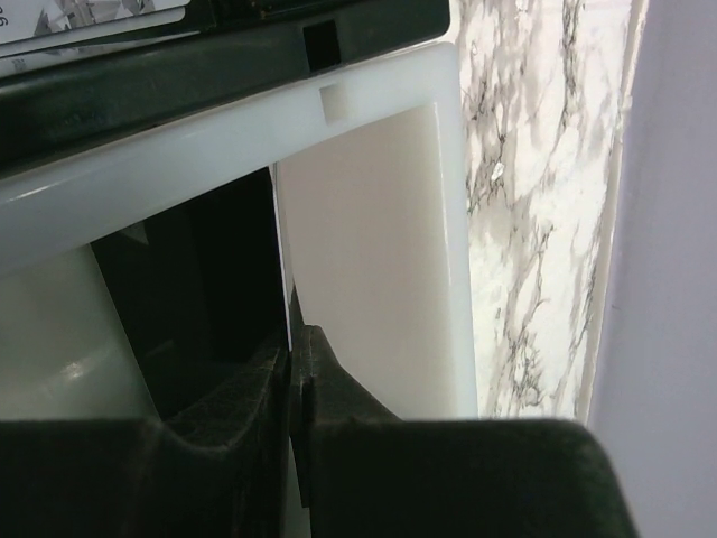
By my estimate, the thin credit card at (215, 280) is 162 millimeters from the camera.
The Euclidean distance from pixel (303, 333) to the thin credit card at (215, 280) measures 46 millimeters.
Pixel (303, 333) is at a depth of 133 millimeters.
Between pixel (664, 396) and pixel (714, 104), the one more in the foreground is pixel (714, 104).
From where the picture was taken, pixel (654, 168) is about 390 millimeters away.
With pixel (298, 112) set to zero depth, pixel (424, 322) sits at 53 millimeters.
From where the picture was taken, pixel (543, 239) is about 326 millimeters away.
